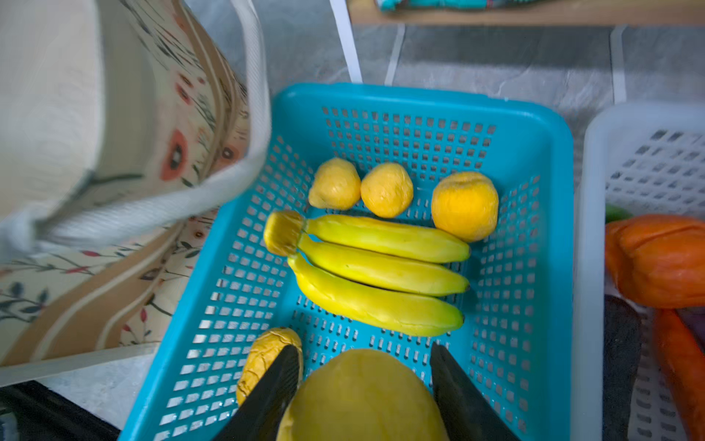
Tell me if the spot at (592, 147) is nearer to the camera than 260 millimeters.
Yes
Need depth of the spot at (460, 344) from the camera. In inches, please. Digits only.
9
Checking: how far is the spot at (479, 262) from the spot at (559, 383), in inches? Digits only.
5
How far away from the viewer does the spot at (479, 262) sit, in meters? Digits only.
0.25
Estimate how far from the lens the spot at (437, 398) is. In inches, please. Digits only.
3
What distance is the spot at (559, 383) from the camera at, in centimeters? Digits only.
14
